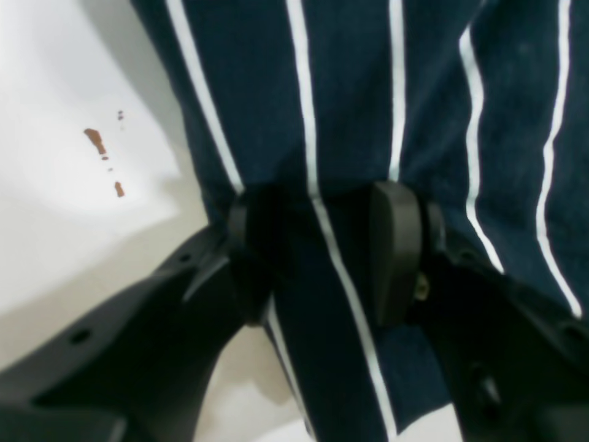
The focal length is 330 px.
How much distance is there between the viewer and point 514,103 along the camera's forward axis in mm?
121

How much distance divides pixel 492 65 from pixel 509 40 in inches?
0.49

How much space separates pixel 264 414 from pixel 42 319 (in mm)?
86

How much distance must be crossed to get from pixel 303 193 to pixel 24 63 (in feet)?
0.306

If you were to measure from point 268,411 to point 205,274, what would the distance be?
84mm

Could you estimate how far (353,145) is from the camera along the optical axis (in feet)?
0.338

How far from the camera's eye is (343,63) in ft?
0.327

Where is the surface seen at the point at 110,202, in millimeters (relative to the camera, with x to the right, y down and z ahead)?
(-61, -6, 118)

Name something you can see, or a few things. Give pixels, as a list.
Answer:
- T-shirt (485,122)

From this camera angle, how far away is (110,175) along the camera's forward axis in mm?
117

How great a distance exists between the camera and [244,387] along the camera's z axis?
0.433 feet

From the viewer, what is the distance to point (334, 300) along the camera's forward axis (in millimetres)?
104

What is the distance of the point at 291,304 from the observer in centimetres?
10.6

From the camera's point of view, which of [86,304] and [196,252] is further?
[86,304]

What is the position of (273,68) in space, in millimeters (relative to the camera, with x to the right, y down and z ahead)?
(-5, -42, 95)

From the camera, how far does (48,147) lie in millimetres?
114
